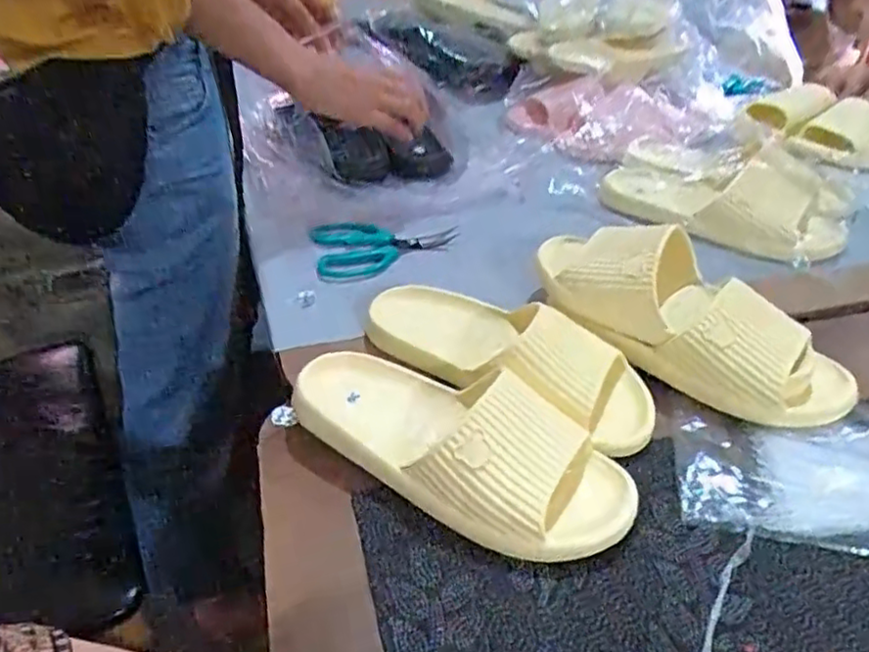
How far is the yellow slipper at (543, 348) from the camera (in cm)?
54.1
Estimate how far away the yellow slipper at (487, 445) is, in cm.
46.8
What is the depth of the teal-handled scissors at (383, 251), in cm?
71.6
